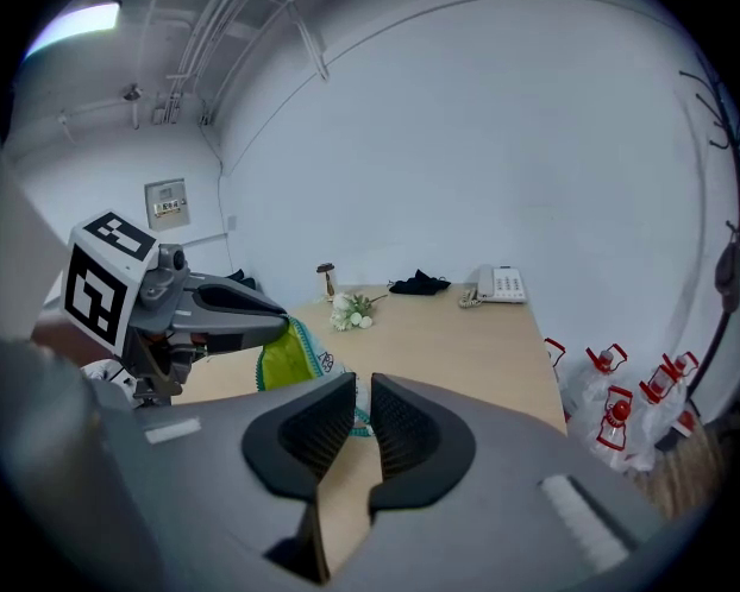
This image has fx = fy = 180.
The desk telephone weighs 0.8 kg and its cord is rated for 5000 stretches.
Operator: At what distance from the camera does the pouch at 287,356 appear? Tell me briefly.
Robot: Seen from the camera, the pouch at 287,356 lies at a depth of 16.5 centimeters.
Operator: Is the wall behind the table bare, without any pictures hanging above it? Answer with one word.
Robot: Yes
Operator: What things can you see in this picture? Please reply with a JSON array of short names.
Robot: ["table", "desk telephone", "black cloth-like item", "white flowers", "green and teal pouch", "clear jugs with red caps and handles", "robot grippers", "black and white marker cube", "coat rack", "wall-mounted box", "ceiling light"]
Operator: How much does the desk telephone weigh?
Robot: The desk telephone weighs 0.8 kg.
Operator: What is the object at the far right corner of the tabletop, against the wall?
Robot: A white corded desk telephone
